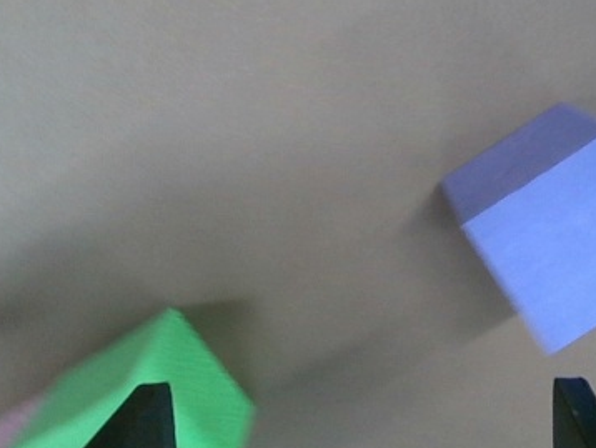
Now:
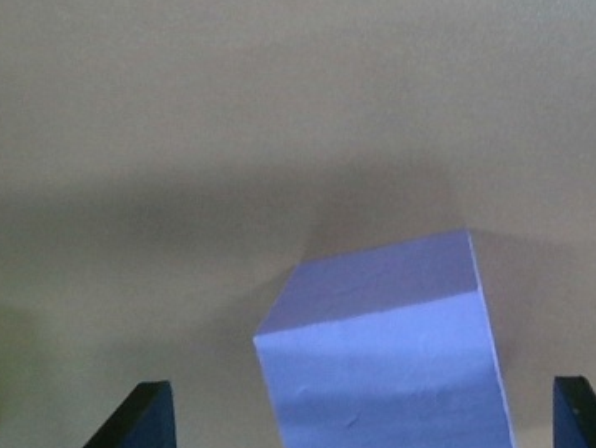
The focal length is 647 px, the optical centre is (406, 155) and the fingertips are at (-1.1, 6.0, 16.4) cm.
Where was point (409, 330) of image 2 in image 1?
[571, 176]
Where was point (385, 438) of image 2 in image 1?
[581, 260]
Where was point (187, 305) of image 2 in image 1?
[370, 242]
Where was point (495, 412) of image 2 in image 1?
out of view
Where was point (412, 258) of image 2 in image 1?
[538, 134]
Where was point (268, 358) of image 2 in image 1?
[482, 234]
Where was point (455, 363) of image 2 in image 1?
out of view
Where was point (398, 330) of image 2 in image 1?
[564, 179]
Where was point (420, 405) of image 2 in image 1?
out of view
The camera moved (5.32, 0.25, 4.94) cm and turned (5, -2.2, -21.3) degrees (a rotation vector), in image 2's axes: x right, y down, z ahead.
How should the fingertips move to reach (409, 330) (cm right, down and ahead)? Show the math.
In image 1: (571, 176)
Lens distortion: small
Corrected for the turn = (571, 176) rotated by (-5, 2.2, 21.3) degrees = (569, 297)
Parallax in x = 569 - 409 = 160 px
Pixels from centre = 569 - 406 = 163 px
Depth = (focal length × move right - pixels from centre × move ahead) / parallax = (647 × 5.32 - 163 × 4.94) / 160 = (3442.04 - 805.22) / 160 = 2636.82 / 160 = 16.5 cm
Right of the camera = (x - centre x) × depth / focal length = (409 - 406) × 16.5 / 647 = 0.1 cm
Down from the camera = (y - centre y) × depth / focal length = (330 - 155) × 16.5 / 647 = 4.5 cm
From the fingertips = (right, down, depth) - fingertips = (0.1, 4.5, 16.5) - (-1.1, 6.0, 16.4) = (1.2, -1.5, 0.1) cm
Between the fingers? maybe
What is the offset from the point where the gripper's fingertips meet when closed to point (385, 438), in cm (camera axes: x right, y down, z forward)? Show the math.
In image 1: (581, 260)
Lens distortion: small
Corrected for the turn = (581, 260) rotated by (-5, 2.2, 21.3) degrees = (549, 382)
Parallax in x = 549 - 385 = 164 px
Pixels from centre = 549 - 406 = 143 px
Depth = (focal length × move right - pixels from centre × move ahead) / parallax = (647 × 5.32 - 143 × 4.94) / 164 = (3442.04 - 706.42) / 164 = 2735.62 / 164 = 16.7 cm
Right of the camera = (x - centre x) × depth / focal length = (385 - 406) × 16.7 / 647 = -0.5 cm
Down from the camera = (y - centre y) × depth / focal length = (438 - 155) × 16.7 / 647 = 7.3 cm
From the fingertips = (right, down, depth) - fingertips = (-0.5, 7.3, 16.7) - (-1.1, 6.0, 16.4) = (0.6, 1.3, 0.3) cm
Between the fingers? maybe
